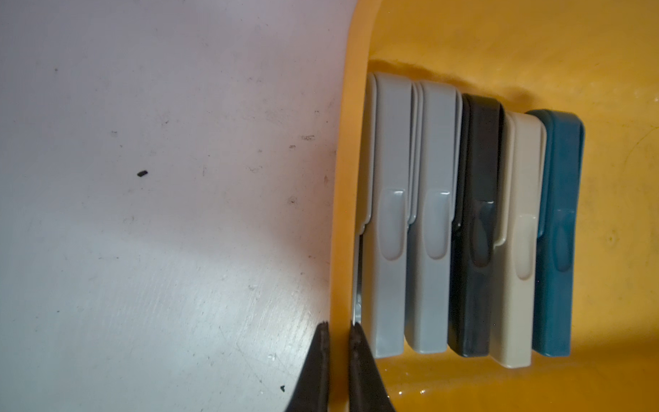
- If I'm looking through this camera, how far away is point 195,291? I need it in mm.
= 142
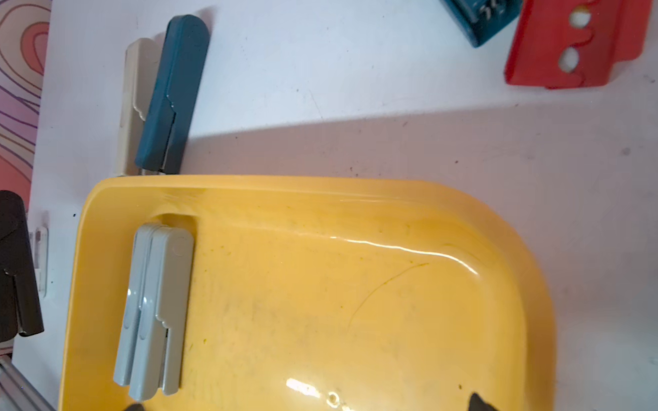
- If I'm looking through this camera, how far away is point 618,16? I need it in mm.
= 158
